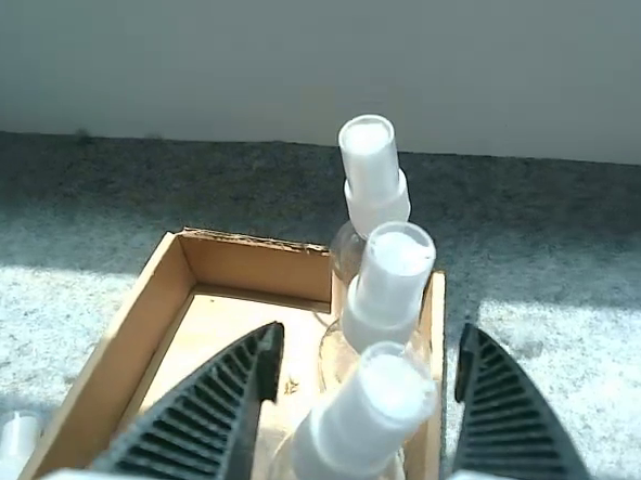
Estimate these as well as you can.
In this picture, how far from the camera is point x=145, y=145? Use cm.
41.4 cm
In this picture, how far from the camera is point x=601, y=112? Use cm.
35.4 cm
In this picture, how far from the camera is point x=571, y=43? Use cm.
32.3 cm
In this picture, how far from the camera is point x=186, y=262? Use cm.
28.9 cm
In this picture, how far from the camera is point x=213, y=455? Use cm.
8.6 cm
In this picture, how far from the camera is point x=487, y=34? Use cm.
32.5 cm
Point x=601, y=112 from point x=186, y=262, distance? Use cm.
31.0 cm
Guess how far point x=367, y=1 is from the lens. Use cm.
32.1 cm
